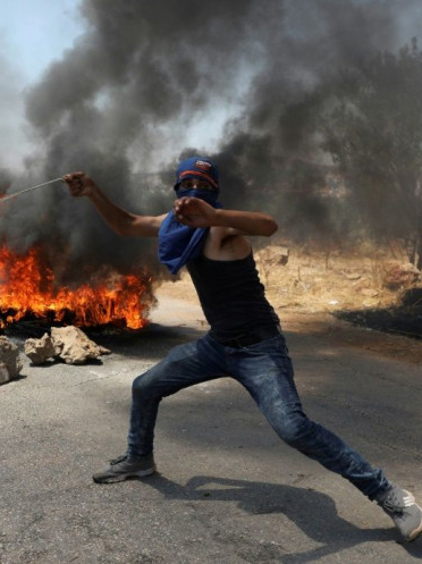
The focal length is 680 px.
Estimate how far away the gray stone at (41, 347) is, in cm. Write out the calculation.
Edges: (24, 355), (54, 346)
Physical span ~ 28.1 cm
Apparent span = sqrt((54 - 24)**2 + (355 - 346)**2) = 31 px
Distance from the camera = focal length * physical span / apparent span = 680 * 28.1 / 31 = 616.4 cm
